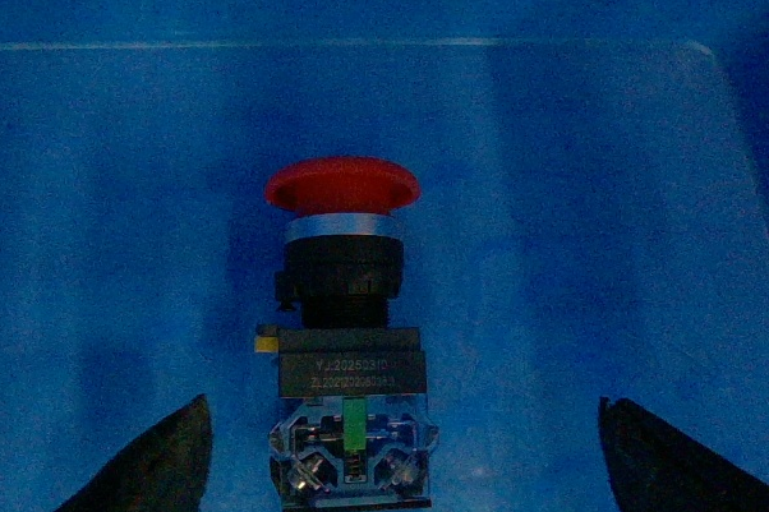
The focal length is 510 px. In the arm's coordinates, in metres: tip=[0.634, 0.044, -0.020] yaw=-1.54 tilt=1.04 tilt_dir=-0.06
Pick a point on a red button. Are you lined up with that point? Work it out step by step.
Red button: at (345, 335)
Where the gripper would land if lowered straight down: (382, 440)
Gap right in the image ≈ -0.009 m
Gap up in the image ≈ 0.021 m
Image right, in the arm's axes = (cos(yaw), sin(yaw)) = (cos(-1.54), sin(-1.54)) = (0.031, -1.000)
Image up, in the arm's axes = (-sin(yaw), cos(yaw)) = (1.000, 0.031)
Move = gap right × image right + gap up × image up = -0.009 × (0.031, -1.000) + 0.021 × (1.000, 0.031) = (0.021, 0.010) m
Goal = tip + move = (0.634, 0.044) + (0.021, 0.010) = (0.655, 0.054) m
Distance to move = √(0.021² + 0.010²) = 0.023 m
Lined up (within 0.02 m)? 0.023 ≥ 0.02, so no
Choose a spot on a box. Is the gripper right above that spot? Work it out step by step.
Box: at (105, 181)
Where the gripper would land if lowered straight down: (382, 440)
Gap right in the image ≈ -0.081 m
Gap up in the image ≈ 0.076 m
Image right, in the arm's axes = (cos(yaw), sin(yaw)) = (cos(-1.54), sin(-1.54)) = (0.031, -1.000)
Image up, in the arm's axes = (-sin(yaw), cos(yaw)) = (1.000, 0.031)
Move = gap right × image right + gap up × image up = -0.081 × (0.031, -1.000) + 0.076 × (1.000, 0.031) = (0.073, 0.083) m
Goal = tip + move = (0.634, 0.044) + (0.073, 0.083) = (0.707, 0.127) m
Distance to move = √(0.073² + 0.083²) = 0.111 m
Lined up (within 0.02 m)? 0.111 ≥ 0.02, so no
